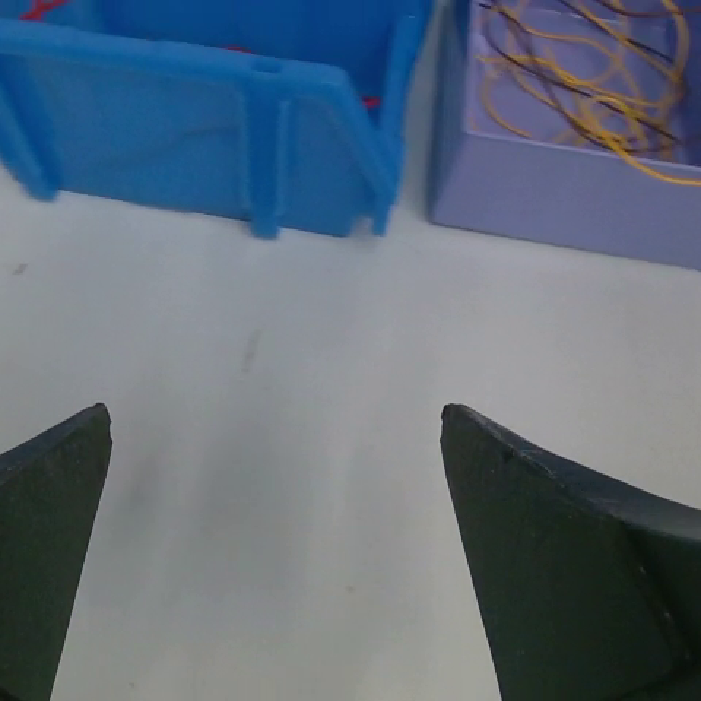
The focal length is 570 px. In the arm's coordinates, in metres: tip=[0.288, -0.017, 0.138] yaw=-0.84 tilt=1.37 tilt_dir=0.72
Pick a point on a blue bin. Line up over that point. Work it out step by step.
Blue bin: pixel (110, 98)
Where the gripper would land: (268, 522)
Error right in the picture ≈ -0.075 m
Error up in the picture ≈ 0.174 m
Picture right, in the arm's axes = (cos(yaw), sin(yaw)) = (cos(-0.84), sin(-0.84)) = (0.667, -0.745)
Picture up, in the arm's axes = (-sin(yaw), cos(yaw)) = (0.745, 0.667)
Move = error right × picture right + error up × picture up = -0.075 × (0.667, -0.745) + 0.174 × (0.745, 0.667) = (0.080, 0.172) m
New position = tip + move = (0.288, -0.017) + (0.080, 0.172) = (0.368, 0.155) m
Distance to move = √(0.080² + 0.172²) = 0.190 m
Lined up to begin with (within 0.02 m)? 0.190 ≥ 0.02, so no
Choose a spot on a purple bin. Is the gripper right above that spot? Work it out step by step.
Purple bin: pixel (545, 189)
Where the gripper would land: (268, 522)
Error right in the picture ≈ 0.146 m
Error up in the picture ≈ 0.163 m
Picture right, in the arm's axes = (cos(yaw), sin(yaw)) = (cos(-0.84), sin(-0.84)) = (0.667, -0.745)
Picture up, in the arm's axes = (-sin(yaw), cos(yaw)) = (0.745, 0.667)
Move = error right × picture right + error up × picture up = 0.146 × (0.667, -0.745) + 0.163 × (0.745, 0.667) = (0.219, 0.000) m
New position = tip + move = (0.288, -0.017) + (0.219, 0.000) = (0.507, -0.017) m
Distance to move = √(0.219² + 0.000²) = 0.219 m
Lined up (within 0.02 m)? 0.219 ≥ 0.02, so no
